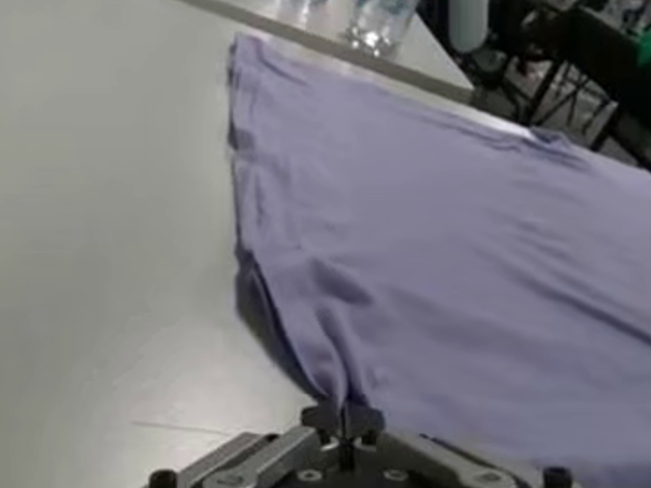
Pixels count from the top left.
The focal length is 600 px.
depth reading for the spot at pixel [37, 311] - 22 cm
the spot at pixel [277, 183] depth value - 36 cm
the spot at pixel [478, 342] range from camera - 30 cm
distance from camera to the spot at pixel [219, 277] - 27 cm
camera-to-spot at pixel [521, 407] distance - 27 cm
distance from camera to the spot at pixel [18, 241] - 24 cm
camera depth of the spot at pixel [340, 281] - 29 cm
